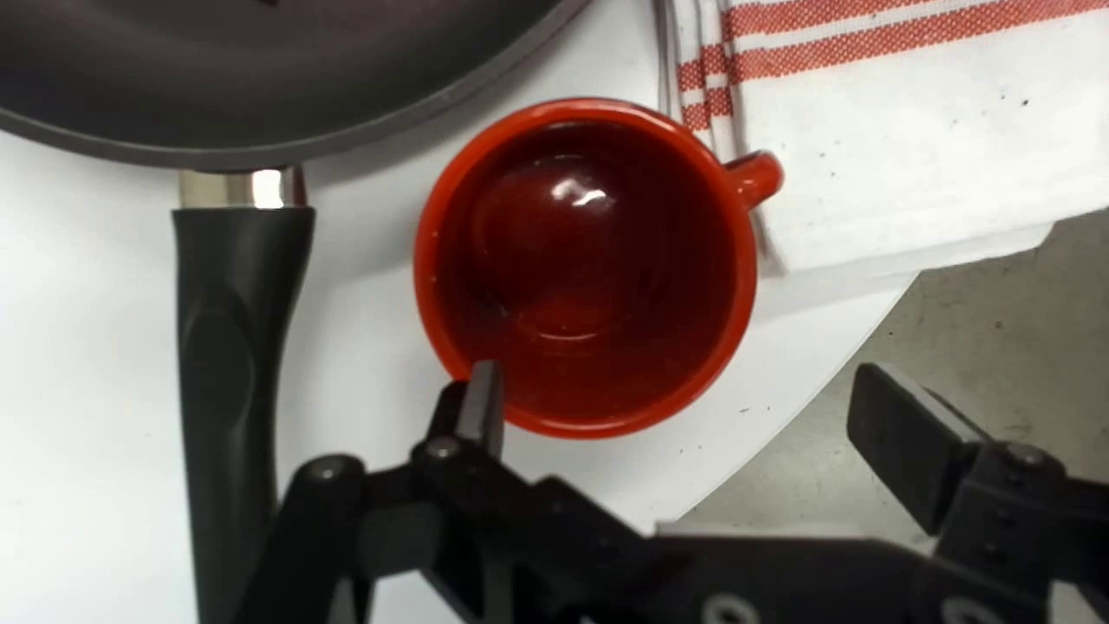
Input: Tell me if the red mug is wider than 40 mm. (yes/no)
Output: yes
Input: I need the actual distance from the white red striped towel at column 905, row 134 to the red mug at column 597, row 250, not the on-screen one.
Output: It comes to 117 mm.
